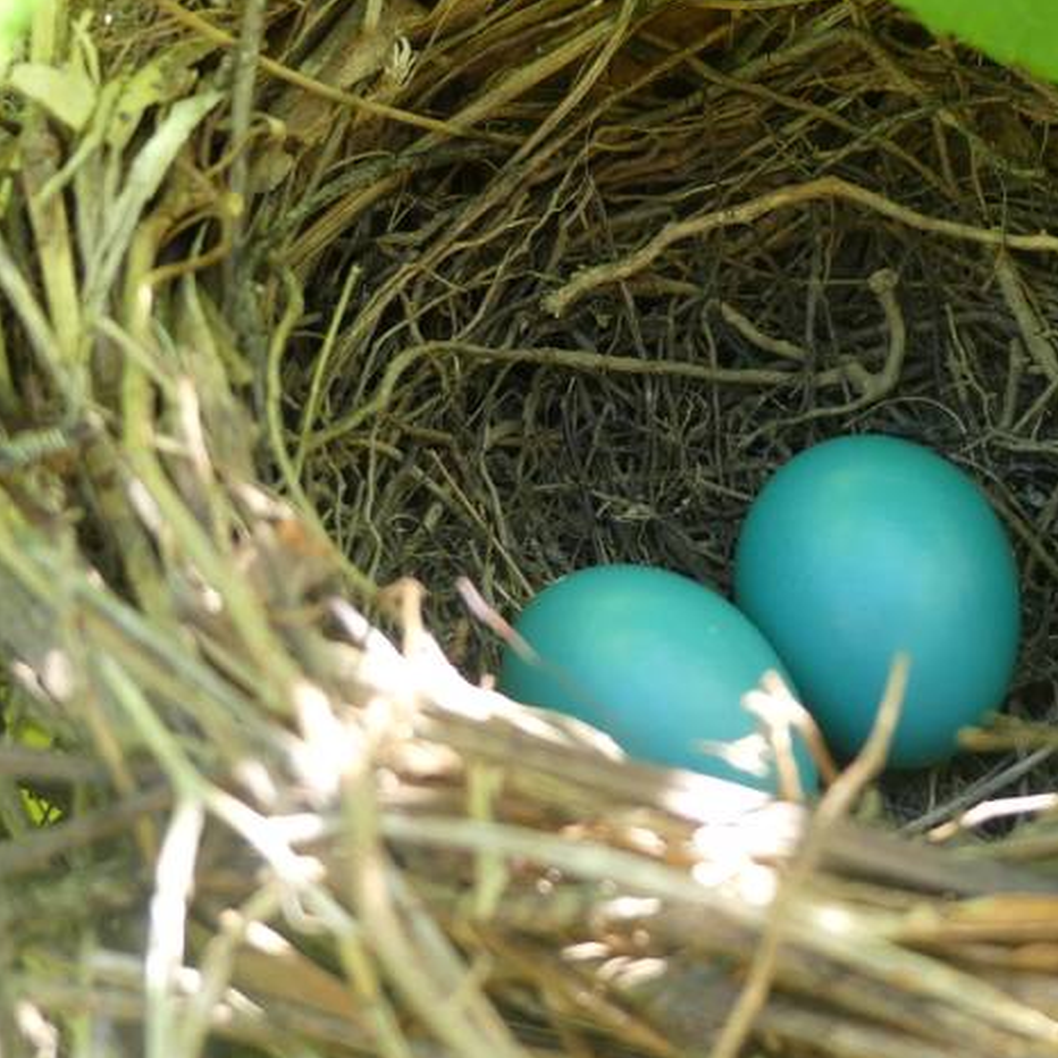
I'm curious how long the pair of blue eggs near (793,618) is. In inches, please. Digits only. 1.7
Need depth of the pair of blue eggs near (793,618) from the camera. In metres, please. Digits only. 0.252
